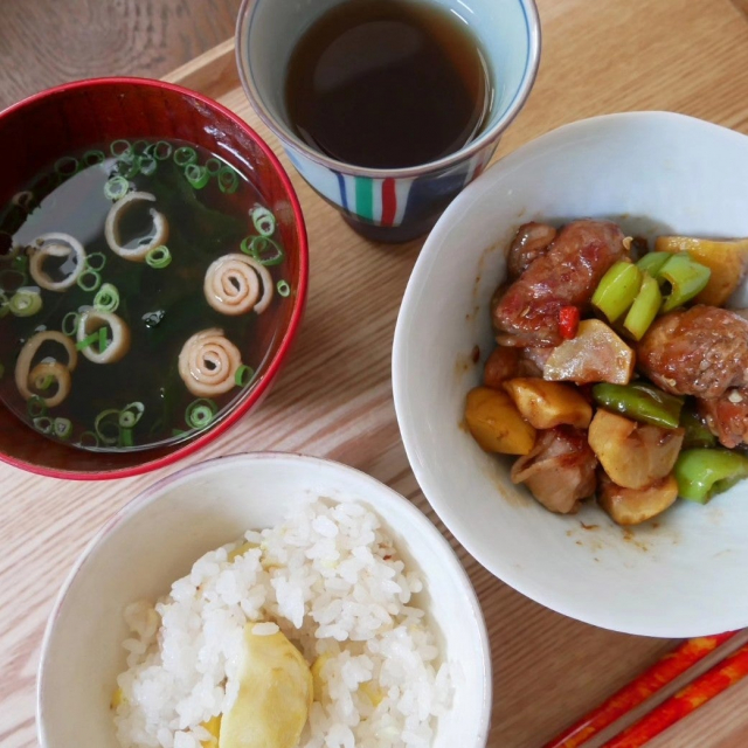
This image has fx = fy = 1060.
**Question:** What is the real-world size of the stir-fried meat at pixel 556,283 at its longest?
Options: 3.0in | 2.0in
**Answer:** 2.0in

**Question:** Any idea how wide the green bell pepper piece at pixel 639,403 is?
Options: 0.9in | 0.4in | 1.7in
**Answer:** 0.4in

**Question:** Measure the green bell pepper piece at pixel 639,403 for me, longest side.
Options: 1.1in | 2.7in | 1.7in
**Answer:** 1.1in

